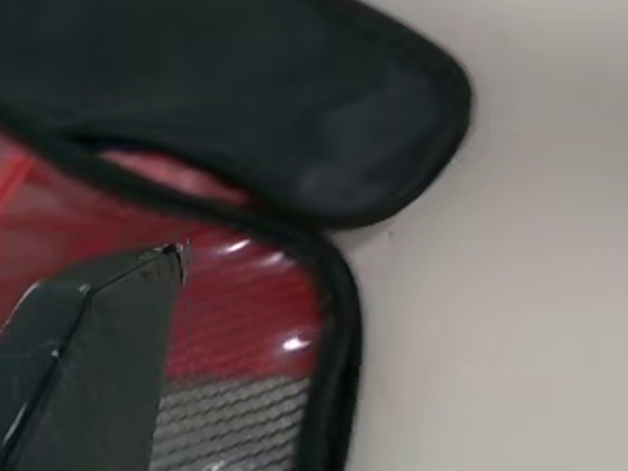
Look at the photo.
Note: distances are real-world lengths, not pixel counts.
- the point at <465, 110> / the point at <353, 270> distance: 82 mm
- the point at <377, 83> / the point at <286, 301> distance: 97 mm
- the point at <82, 429> / the point at <122, 114> distance: 221 mm
- the point at <82, 429> observed depth: 73 mm
- the point at <465, 110> depth from viewpoint: 289 mm
- range to the point at <377, 83>: 294 mm
- estimated depth of the point at <122, 114>: 282 mm
